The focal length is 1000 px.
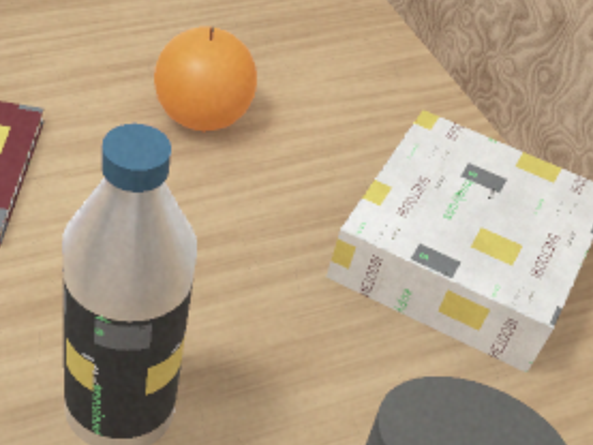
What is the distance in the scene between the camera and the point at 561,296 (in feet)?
2.080

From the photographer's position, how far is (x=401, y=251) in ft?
2.093

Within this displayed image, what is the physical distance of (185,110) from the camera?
0.721 metres

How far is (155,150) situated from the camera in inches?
17.15

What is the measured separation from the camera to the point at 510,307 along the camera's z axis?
2.036 ft

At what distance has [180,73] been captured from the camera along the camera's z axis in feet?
2.334

